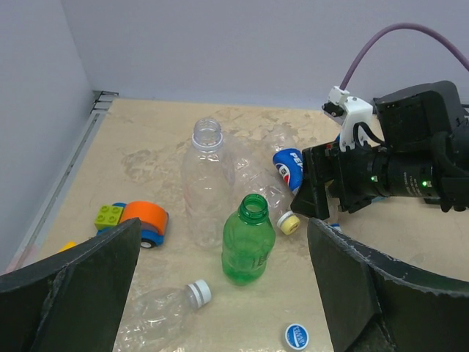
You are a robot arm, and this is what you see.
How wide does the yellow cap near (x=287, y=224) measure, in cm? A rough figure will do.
3
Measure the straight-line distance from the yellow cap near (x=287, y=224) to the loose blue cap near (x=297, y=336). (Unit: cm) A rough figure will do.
15
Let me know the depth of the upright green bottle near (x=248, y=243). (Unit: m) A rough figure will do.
0.31
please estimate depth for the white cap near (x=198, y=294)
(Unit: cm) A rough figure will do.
35
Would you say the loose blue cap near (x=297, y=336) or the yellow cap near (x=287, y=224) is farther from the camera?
yellow cap
